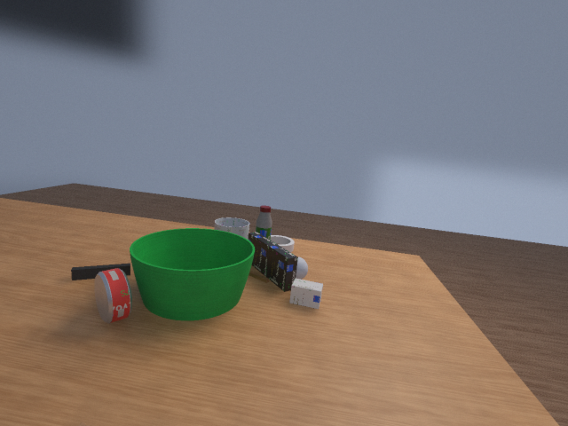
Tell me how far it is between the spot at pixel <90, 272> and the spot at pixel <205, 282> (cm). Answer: 30 cm.
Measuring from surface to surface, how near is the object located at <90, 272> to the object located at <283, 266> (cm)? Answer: 28 cm.
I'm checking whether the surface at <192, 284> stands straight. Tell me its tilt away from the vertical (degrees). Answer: 10 degrees.
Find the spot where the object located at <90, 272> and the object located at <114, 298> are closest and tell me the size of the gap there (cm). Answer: 12 cm.
